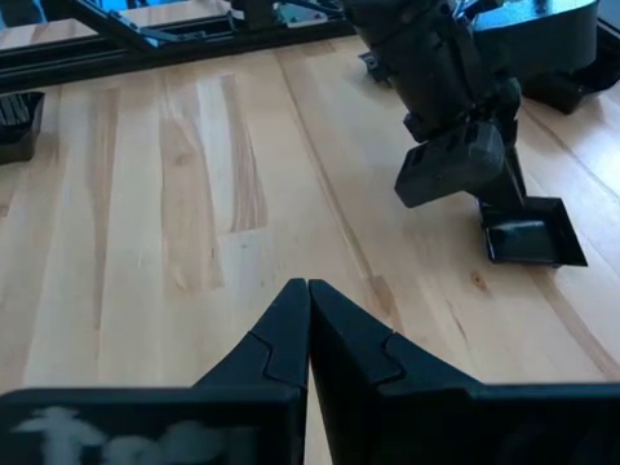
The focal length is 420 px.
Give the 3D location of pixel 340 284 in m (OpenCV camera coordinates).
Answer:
(0.020, 0.036, 0.296)

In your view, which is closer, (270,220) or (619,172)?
(270,220)

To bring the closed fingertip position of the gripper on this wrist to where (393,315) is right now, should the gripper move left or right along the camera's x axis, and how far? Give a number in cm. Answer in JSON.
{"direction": "right", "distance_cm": 5.2}

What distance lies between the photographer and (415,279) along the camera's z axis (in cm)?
29.9

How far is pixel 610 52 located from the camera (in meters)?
0.42

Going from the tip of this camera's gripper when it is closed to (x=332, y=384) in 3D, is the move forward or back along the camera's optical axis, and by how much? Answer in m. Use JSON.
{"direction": "back", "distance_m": 0.030}

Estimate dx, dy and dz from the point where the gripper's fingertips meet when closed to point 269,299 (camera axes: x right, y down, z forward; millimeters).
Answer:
(-30, 28, 179)

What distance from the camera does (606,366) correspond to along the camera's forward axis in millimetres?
260

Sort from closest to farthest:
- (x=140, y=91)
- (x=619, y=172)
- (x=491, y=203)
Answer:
(x=491, y=203), (x=619, y=172), (x=140, y=91)

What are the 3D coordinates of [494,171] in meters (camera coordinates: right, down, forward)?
(0.096, -0.032, 0.228)

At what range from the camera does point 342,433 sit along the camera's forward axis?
0.246 feet

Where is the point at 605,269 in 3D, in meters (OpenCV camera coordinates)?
(0.202, 0.025, 0.304)

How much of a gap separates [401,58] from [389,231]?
12.4cm

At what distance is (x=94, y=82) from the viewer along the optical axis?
475 millimetres

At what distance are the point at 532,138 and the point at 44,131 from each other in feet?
1.57

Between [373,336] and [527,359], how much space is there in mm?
230

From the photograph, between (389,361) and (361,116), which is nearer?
(389,361)

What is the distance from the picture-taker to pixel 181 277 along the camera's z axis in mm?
300

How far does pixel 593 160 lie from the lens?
375mm

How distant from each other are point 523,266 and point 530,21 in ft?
0.52

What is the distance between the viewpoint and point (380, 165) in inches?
14.72

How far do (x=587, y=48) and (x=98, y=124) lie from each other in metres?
0.41

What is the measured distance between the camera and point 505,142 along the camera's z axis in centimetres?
27.0

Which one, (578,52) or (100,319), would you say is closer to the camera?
(578,52)

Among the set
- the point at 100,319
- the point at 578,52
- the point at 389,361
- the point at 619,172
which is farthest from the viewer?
the point at 619,172

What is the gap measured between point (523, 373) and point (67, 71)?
53.6 cm

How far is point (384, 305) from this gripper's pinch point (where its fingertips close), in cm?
18.5
